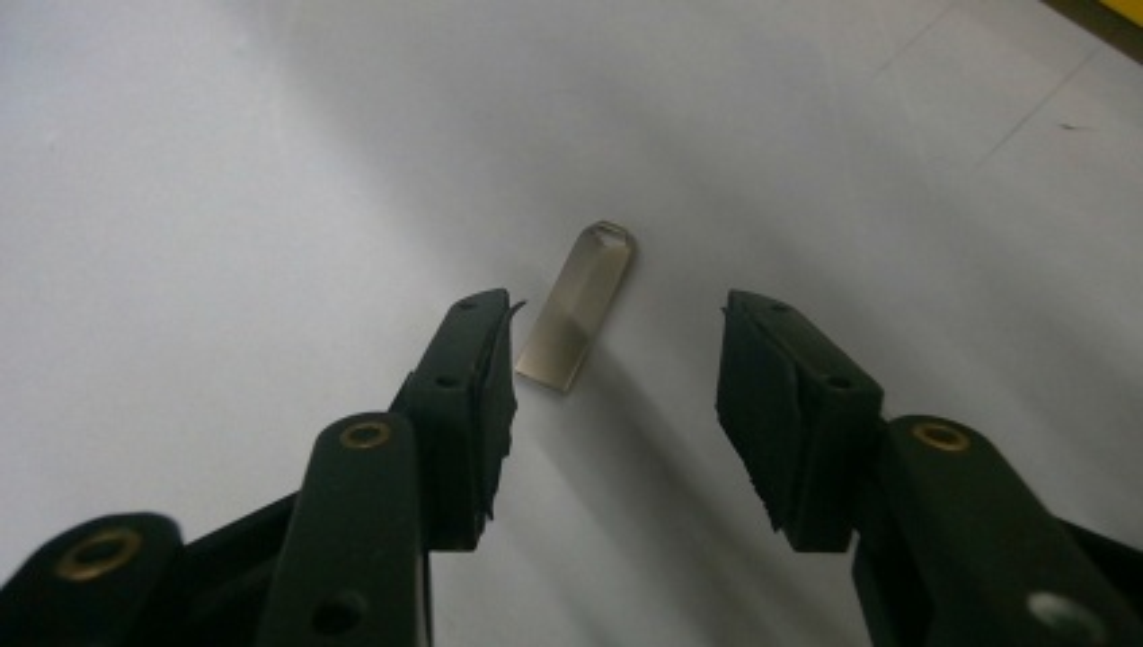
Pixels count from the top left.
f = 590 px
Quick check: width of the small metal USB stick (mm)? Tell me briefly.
About 14 mm across.
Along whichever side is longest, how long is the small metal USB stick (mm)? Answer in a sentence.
My estimate is 39 mm.
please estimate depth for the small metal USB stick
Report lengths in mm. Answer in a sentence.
It's roughly 126 mm from the lens.
